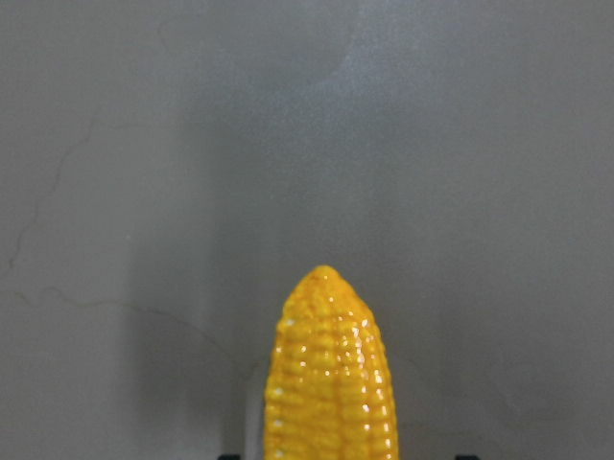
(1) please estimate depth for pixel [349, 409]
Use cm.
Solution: Around 12.5 cm
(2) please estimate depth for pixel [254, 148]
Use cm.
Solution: Around 17.5 cm
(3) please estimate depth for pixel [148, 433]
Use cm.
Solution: Around 15.9 cm
